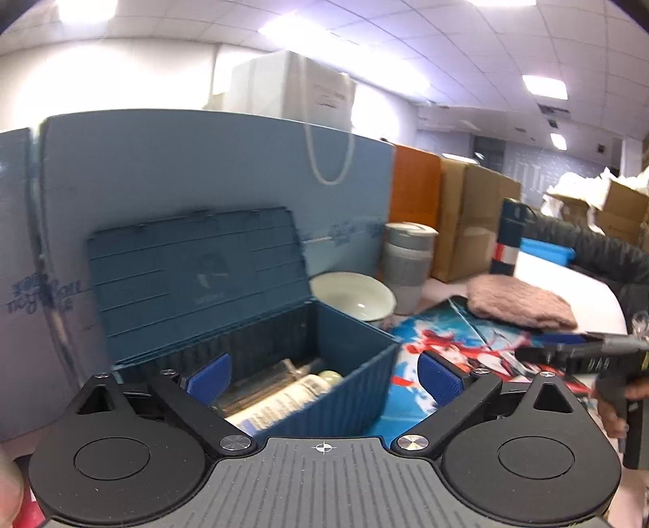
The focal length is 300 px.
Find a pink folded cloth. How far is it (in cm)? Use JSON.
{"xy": [519, 304], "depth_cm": 47.0}
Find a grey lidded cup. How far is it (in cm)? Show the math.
Position in the image: (410, 264)
Edge pixels: (382, 266), (429, 271)
Apparent span = √((429 - 382)² + (271 - 266)²) = 47 px
Actual span ≈ 7.7 cm
Distance = focal length × actual span / apparent span = 300 × 7.7 / 47 = 49.1 cm
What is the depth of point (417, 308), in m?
0.521
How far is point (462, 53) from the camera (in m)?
2.545
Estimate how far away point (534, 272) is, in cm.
82.1
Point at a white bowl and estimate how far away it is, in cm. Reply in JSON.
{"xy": [353, 295], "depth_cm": 36.0}
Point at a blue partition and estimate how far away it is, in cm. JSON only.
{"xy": [202, 163], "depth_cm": 22.6}
